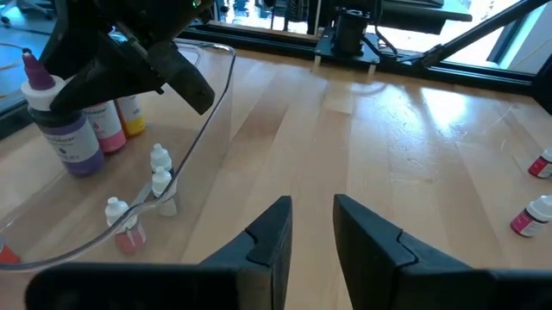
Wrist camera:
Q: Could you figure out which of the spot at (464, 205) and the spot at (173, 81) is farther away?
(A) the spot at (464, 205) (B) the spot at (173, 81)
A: (A)
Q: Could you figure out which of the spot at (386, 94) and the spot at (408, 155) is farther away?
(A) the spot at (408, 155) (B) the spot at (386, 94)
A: (B)
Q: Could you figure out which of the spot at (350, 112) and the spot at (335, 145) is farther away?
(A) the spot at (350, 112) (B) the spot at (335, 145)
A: (A)
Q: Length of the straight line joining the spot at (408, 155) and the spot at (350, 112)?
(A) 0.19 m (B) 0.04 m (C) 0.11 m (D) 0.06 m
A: (C)
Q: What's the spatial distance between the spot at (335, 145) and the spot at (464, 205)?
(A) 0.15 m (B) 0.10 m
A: (A)
